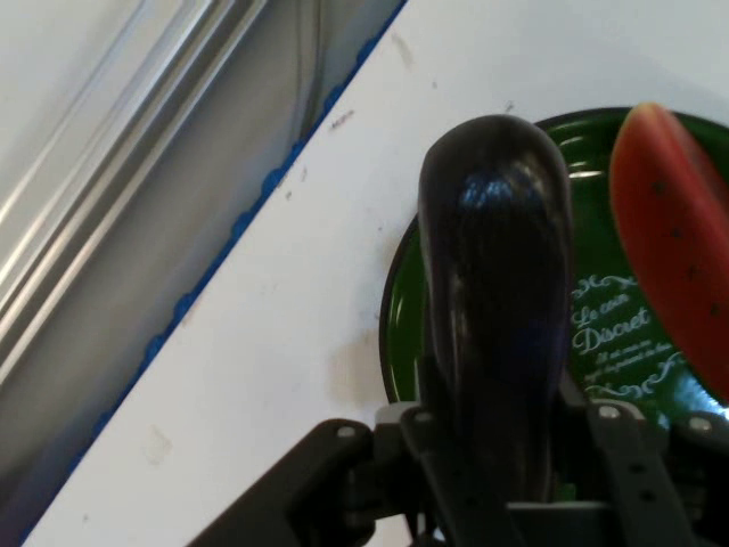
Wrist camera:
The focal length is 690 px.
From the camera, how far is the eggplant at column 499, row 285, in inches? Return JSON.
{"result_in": 5.8}

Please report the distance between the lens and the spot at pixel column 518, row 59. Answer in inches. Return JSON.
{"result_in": 15.4}

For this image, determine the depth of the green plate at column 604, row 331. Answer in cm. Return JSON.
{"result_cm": 35.6}

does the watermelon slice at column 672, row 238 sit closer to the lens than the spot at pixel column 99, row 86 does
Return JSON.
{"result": true}

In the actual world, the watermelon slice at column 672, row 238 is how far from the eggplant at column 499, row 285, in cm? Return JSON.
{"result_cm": 18.3}

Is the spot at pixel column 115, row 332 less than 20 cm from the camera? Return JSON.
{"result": false}

